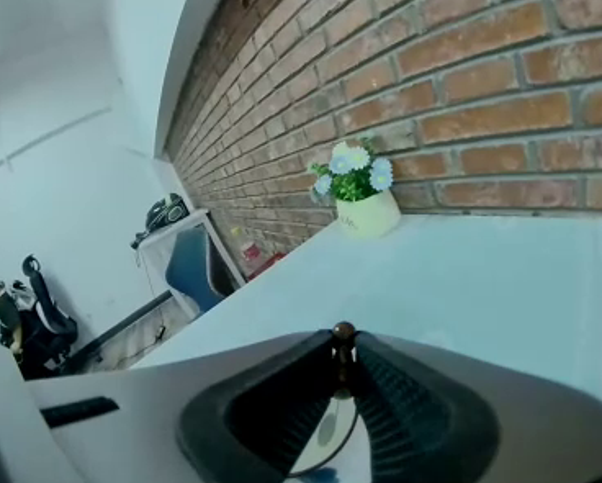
1. I'd like the distance from the camera to the point at (566, 131).
18.2 cm.
2. I'd like the distance from the camera to the point at (540, 313).
18.6 cm.
3. I'd like the distance from the camera to the point at (530, 85).
19.0 cm.
4. I'd like the distance from the camera to the point at (336, 216).
67.7 cm.
5. I'd like the distance from the camera to the point at (453, 205).
37.8 cm.
6. I'd like the distance from the camera to the point at (249, 228).
137.4 cm.
7. what depth is the point at (458, 63) at
The point at (458, 63) sits about 24.5 cm away.
